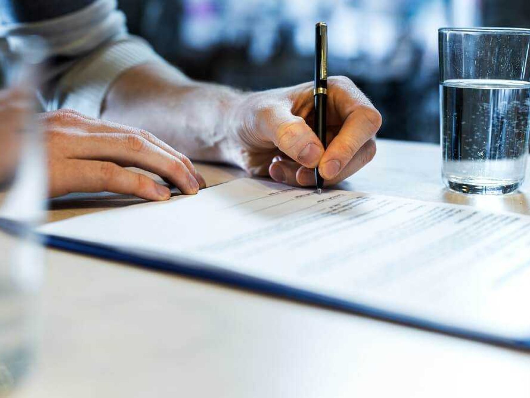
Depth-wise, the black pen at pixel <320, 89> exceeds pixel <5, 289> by 12 inches.
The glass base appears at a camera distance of 30 inches.
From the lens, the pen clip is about 30 inches away.
